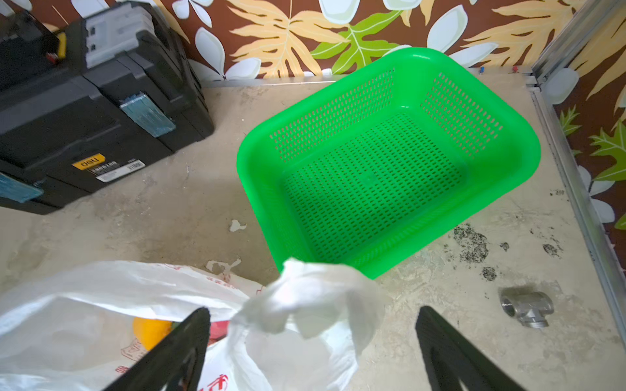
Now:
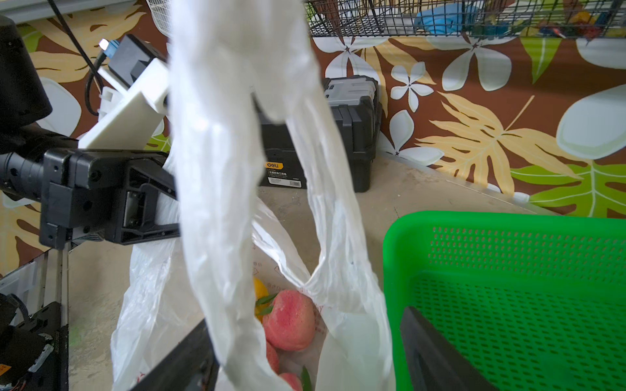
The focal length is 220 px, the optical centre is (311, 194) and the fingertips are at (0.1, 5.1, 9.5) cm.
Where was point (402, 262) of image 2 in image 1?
[264, 178]
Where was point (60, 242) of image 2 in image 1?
out of view
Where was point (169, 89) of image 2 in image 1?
out of view
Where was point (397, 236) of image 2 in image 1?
[246, 161]
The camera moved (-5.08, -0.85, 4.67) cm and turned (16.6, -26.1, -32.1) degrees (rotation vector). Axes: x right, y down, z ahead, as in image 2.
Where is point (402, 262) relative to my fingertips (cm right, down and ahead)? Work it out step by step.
Match in image 1: (264, 178)
Lens distortion: small
Corrected for the turn = (264, 178) rotated by (-16.6, 26.1, 32.1) degrees = (359, 246)
Parallax in x = 359 - 402 = -43 px
Pixels from centre = 359 - 311 = 48 px
Depth = (focal length * move right - pixels from centre * move ahead) / parallax = (220 * (-5.08) - 48 * 4.67) / (-43) = (-1117.6 - 224.16) / (-43) = -1341.76 / (-43) = 31.2 cm
Right of the camera ~ 12.9 cm
Down from the camera ~ 9.0 cm
From the fingertips = (right, down, depth) - fingertips = (12.9, 9.0, 31.2) - (0.1, 5.1, 9.5) = (12.8, 3.9, 21.7) cm
Between the fingers? no
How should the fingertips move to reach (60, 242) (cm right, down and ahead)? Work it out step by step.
Match in image 1: out of view, so can't triangulate
Depth by eye ~ 14.7 cm
Right of the camera ~ -16.9 cm
Down from the camera ~ 3.0 cm
From the fingertips = (right, down, depth) - fingertips = (-16.9, 3.0, 14.7) - (0.1, 5.1, 9.5) = (-17.0, -2.1, 5.2) cm
Between the fingers? no
